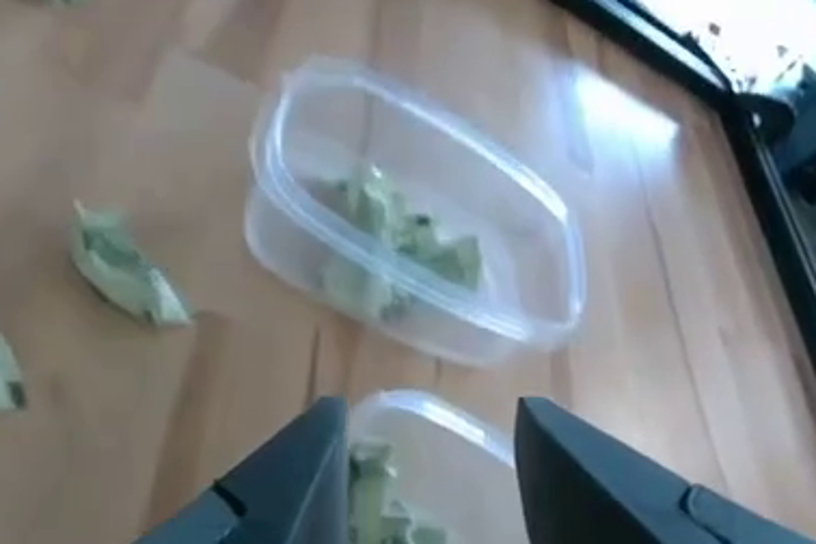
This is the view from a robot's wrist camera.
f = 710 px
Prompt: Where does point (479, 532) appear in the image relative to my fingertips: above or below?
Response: below

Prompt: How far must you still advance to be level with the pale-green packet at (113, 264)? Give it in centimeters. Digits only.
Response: 12.4

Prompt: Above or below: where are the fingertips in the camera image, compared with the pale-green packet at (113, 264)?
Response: below

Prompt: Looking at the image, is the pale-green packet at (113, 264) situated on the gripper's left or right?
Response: left

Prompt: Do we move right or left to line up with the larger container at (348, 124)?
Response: left

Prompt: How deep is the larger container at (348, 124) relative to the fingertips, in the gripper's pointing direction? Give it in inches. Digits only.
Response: 9.2

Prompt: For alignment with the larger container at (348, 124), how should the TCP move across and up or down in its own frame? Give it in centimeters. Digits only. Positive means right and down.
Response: -2.7, -2.4

